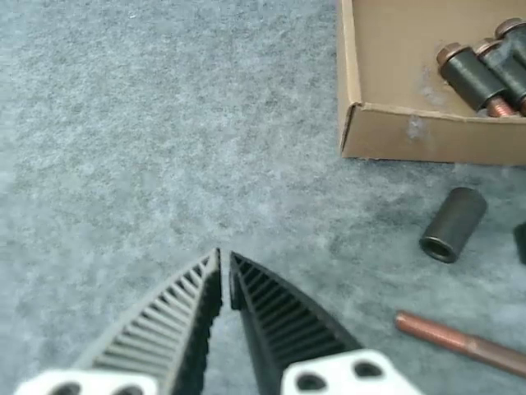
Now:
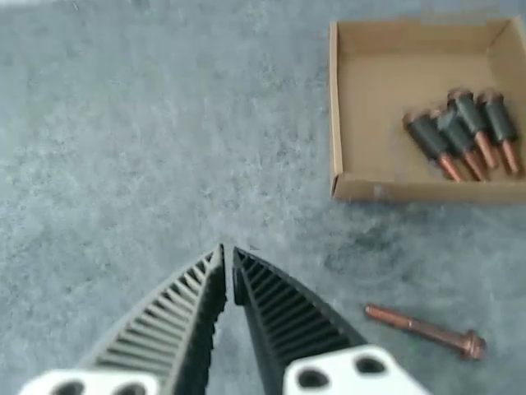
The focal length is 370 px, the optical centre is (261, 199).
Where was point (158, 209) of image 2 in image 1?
[92, 170]
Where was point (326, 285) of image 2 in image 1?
[333, 281]
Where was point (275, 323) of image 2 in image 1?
on the gripper
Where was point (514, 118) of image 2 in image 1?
out of view
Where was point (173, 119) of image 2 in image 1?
[128, 62]
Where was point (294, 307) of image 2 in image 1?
on the gripper
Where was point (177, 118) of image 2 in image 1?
[134, 61]
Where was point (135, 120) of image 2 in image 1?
[79, 63]
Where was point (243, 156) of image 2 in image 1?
[219, 106]
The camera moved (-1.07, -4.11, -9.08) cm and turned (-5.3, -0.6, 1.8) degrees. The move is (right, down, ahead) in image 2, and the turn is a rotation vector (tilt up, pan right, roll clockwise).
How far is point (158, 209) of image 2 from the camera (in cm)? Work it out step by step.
Same point in image 1: (92, 170)
Lens distortion: small
Corrected for the turn = (92, 170) rotated by (5.3, 0.6, -1.8) degrees = (93, 141)
Disparity in y = 141 - 209 = -68 px
Pixels from centre = 141 - 199 = -58 px
Depth = (focal length · move down - pixels from centre · move ahead) / disparity = (370 · (-4.11) - (-58) · (-9.08)) / (-68) = (-1520.7 - 526.64) / (-68) = -2047.34 / (-68) = 30.1 cm
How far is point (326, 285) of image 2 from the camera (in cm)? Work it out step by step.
Same point in image 1: (333, 281)
Lens distortion: small
Corrected for the turn = (333, 281) rotated by (5.3, 0.6, -1.8) degrees = (338, 244)
Disparity in y = 244 - 285 = -41 px
Pixels from centre = 244 - 199 = 45 px
Depth = (focal length · move down - pixels from centre · move ahead) / disparity = (370 · (-4.11) - 45 · (-9.08)) / (-41) = (-1520.7 - (-408.6)) / (-41) = -1112.1 / (-41) = 27.1 cm
